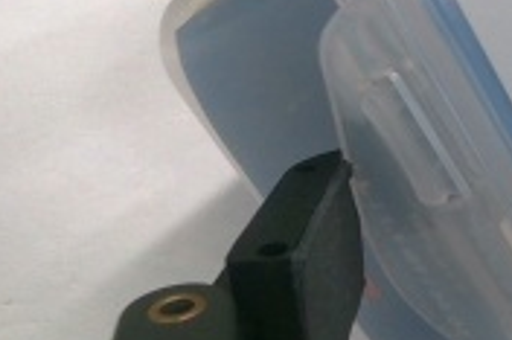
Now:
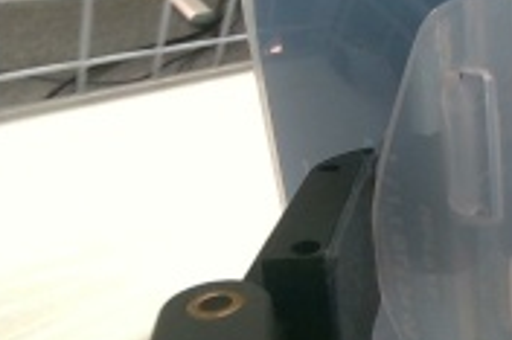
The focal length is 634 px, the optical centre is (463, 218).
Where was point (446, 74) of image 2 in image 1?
moved
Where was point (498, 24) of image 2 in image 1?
moved
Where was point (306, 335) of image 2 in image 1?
on the gripper
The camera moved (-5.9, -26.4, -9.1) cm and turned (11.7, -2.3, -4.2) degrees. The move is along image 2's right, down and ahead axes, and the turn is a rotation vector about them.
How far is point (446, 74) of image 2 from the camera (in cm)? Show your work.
In image 1: it moved, so can't triangulate
Estimated depth ≈ 11.1 cm
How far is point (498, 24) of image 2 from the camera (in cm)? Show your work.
In image 1: it moved, so can't triangulate
Estimated depth ≈ 10.1 cm
